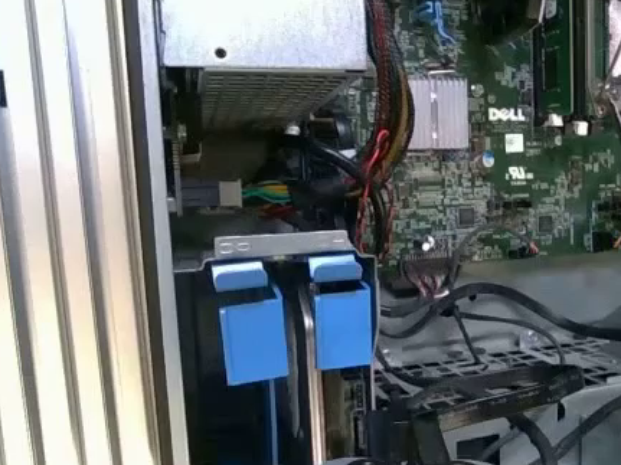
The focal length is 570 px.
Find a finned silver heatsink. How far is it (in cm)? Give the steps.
Location: (440, 95)
Edge pixels: (439, 77), (439, 149)
Size in pixels = 149 − 77 = 72 px
Real size ≈ 4.2 cm
Depth = focal length × real size ÷ size in pixels = 570 × 4.2 ÷ 72 = 33.2 cm
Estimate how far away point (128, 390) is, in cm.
32.6
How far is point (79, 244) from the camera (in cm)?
31.3
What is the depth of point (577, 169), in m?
0.375
